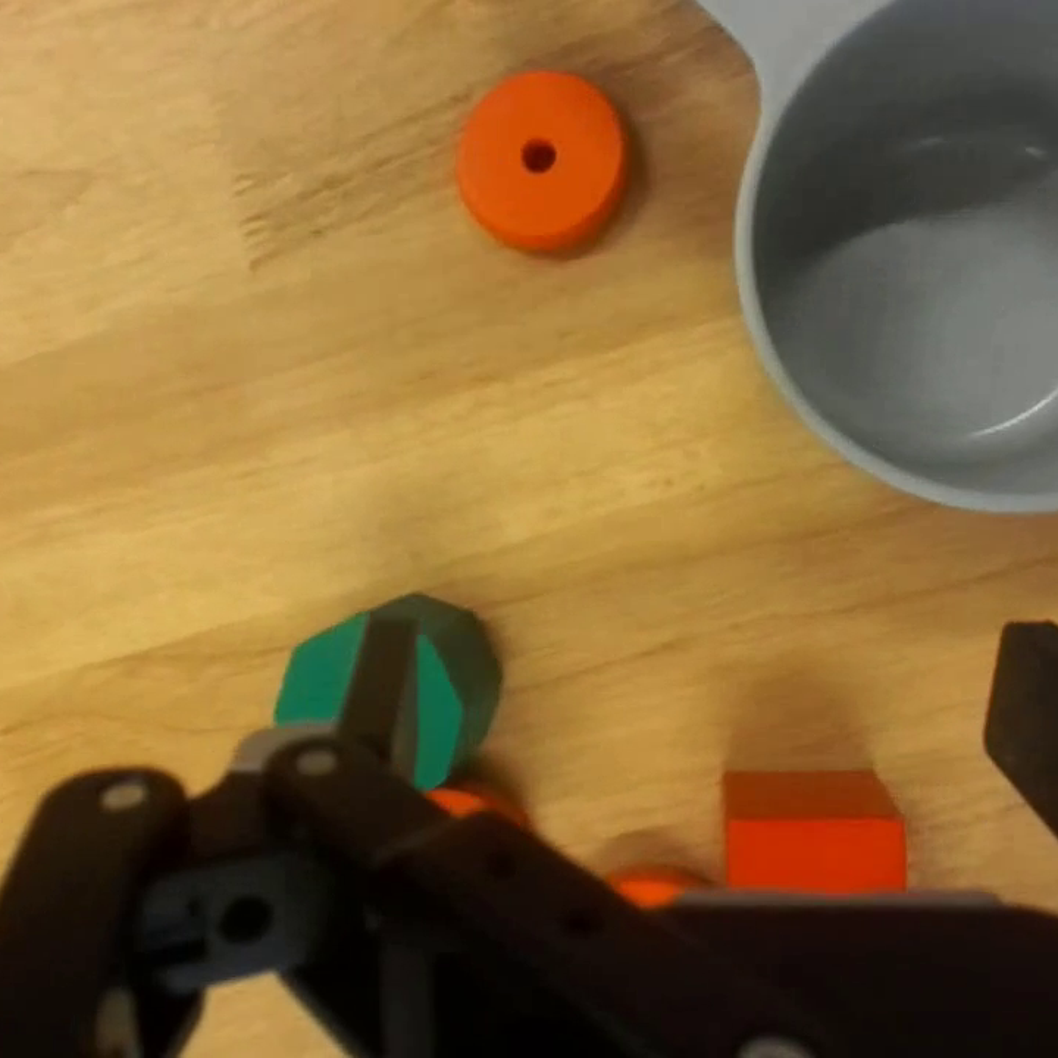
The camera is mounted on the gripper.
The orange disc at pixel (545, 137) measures 3.6 cm across.
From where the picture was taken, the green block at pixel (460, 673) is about 21.5 cm away.
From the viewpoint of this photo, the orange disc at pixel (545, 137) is 22.7 cm away.
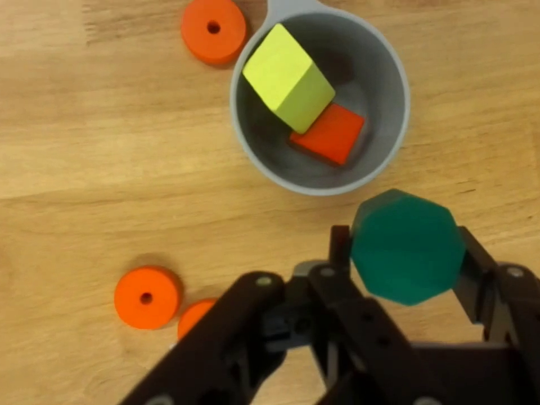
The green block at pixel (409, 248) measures 4.2 cm across.
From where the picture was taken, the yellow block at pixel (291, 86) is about 18.3 cm away.
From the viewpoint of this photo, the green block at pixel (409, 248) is 14.7 cm away.
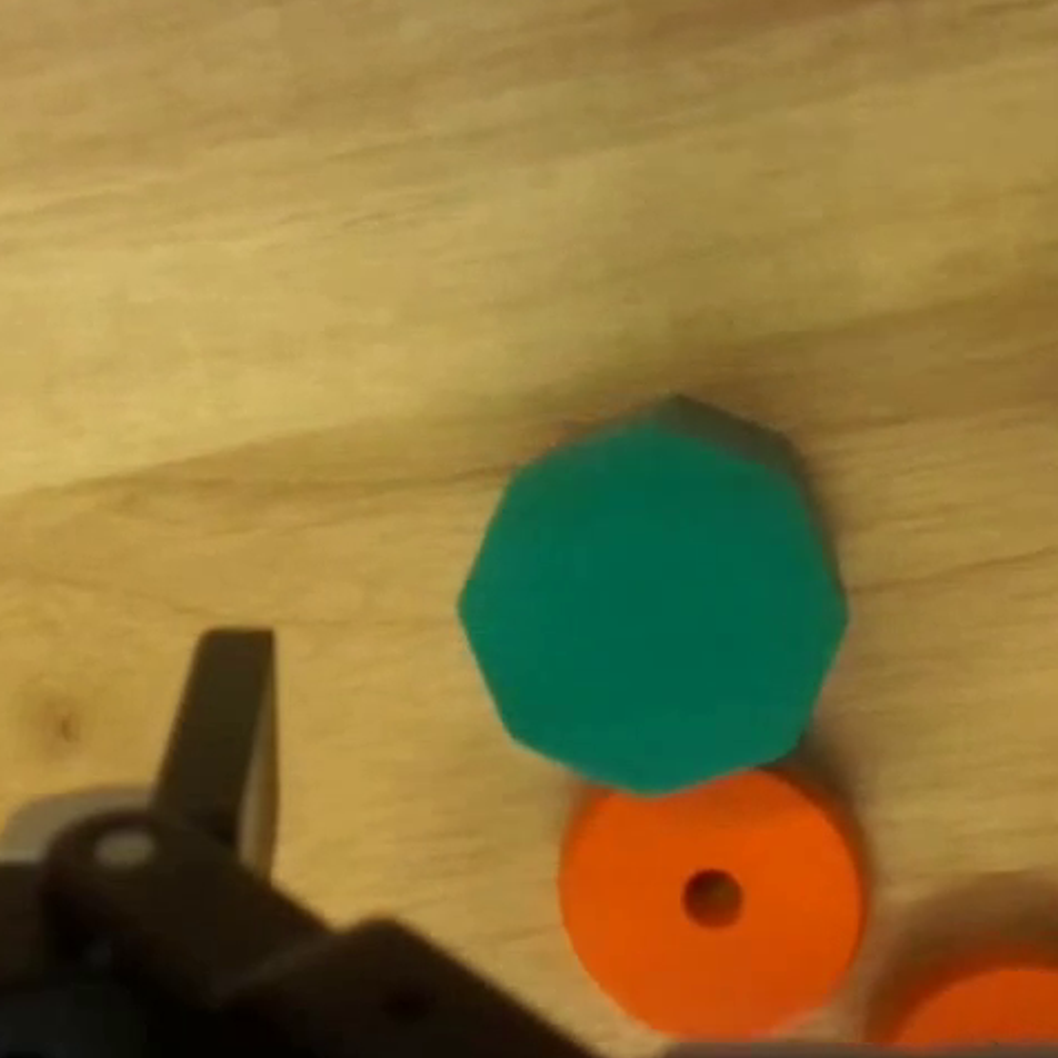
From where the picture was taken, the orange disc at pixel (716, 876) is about 20.1 cm away.
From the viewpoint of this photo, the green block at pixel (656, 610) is 16.5 cm away.
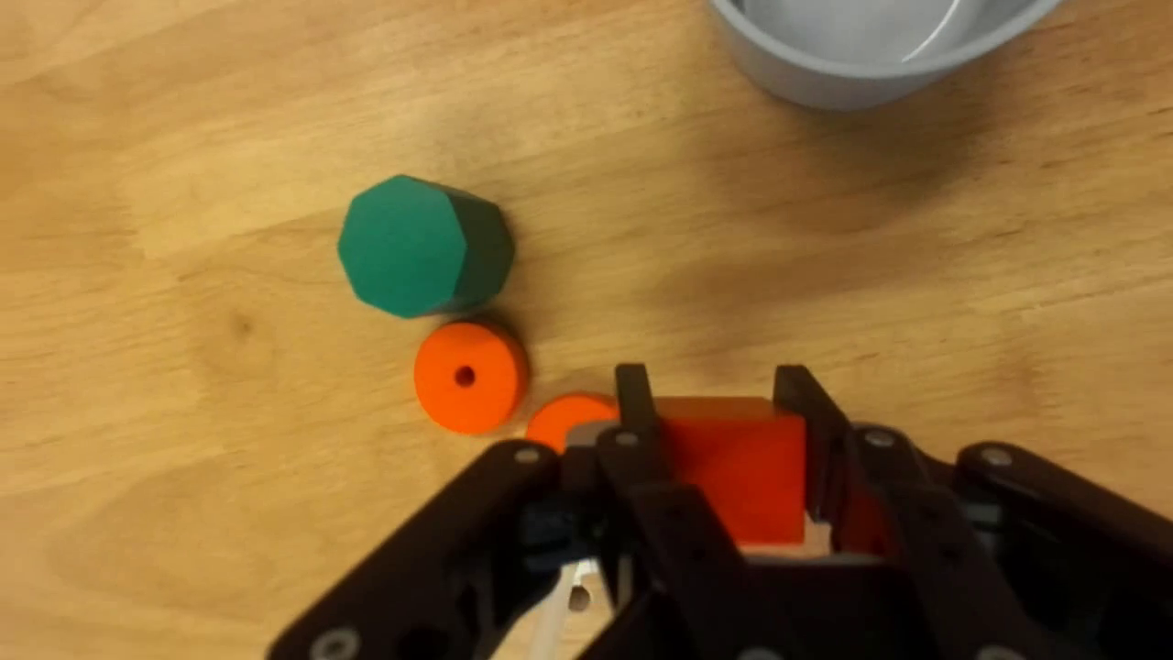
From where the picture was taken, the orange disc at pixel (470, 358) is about 21.1 cm away.
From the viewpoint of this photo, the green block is 18.0 cm away.
